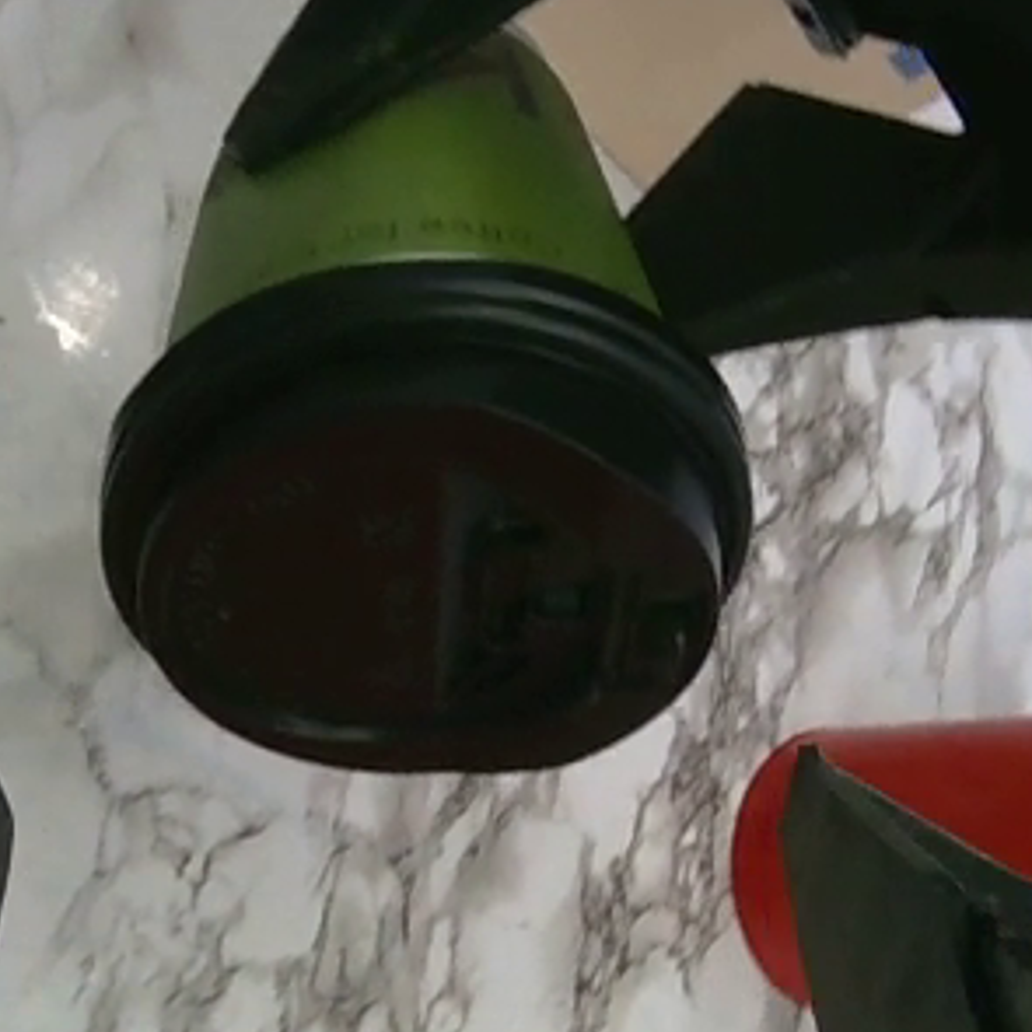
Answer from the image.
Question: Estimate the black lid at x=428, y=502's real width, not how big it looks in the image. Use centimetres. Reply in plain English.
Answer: The black lid at x=428, y=502 measures 8.5 cm across.

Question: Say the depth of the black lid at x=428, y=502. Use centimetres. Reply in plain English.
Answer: The black lid at x=428, y=502 has a depth from the camera of 17.0 cm.

